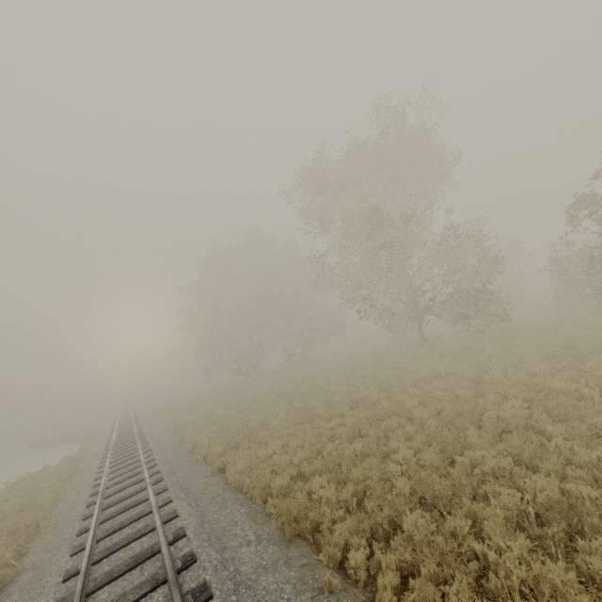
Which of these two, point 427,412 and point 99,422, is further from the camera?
point 99,422

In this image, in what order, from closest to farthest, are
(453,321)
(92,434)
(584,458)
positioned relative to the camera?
(584,458) → (453,321) → (92,434)

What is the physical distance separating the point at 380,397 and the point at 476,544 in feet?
27.8

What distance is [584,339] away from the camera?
13.0 meters

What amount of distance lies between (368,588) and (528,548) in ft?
8.59

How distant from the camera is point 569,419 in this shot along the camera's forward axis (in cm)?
750

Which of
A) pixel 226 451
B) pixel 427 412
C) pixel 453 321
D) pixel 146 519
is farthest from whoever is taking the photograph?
pixel 453 321

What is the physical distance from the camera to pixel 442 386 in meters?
11.8

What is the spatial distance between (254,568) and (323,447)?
549 centimetres

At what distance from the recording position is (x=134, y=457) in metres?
15.8

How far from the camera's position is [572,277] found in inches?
745

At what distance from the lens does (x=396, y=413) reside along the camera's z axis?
36.3 ft

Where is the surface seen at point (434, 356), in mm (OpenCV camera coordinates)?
(8015, 3370, 18125)

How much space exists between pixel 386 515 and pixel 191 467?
8864mm

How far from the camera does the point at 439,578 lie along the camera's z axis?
4.54 meters

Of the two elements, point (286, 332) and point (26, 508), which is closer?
point (26, 508)

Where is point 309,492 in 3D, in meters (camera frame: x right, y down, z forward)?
(0.24, 5.11, 8.03)

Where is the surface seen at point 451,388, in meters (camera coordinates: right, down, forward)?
(5.94, 3.45, 11.92)

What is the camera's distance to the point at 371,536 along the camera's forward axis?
6078 millimetres

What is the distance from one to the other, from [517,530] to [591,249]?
18.1 m

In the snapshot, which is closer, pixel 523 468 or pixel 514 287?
pixel 523 468

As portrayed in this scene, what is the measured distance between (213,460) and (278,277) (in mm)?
25484
